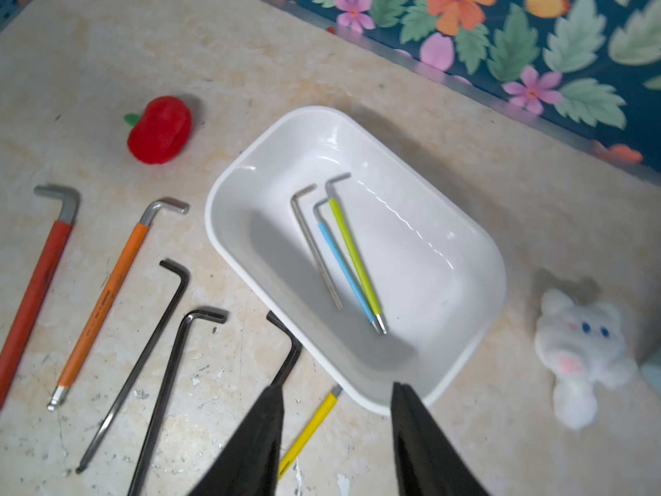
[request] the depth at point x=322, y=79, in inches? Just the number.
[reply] 13.8
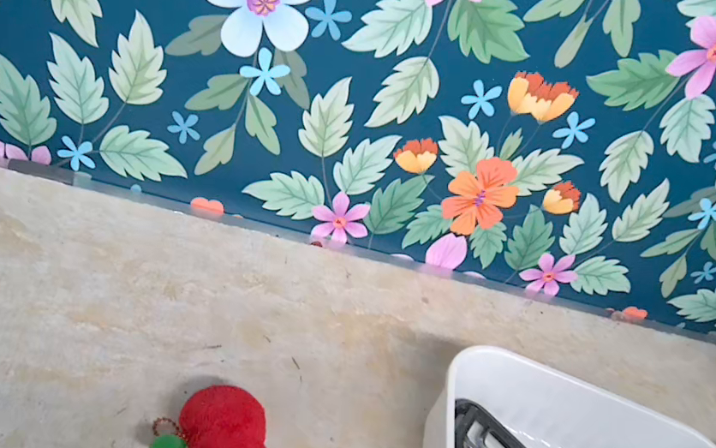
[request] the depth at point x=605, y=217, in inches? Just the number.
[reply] 23.6
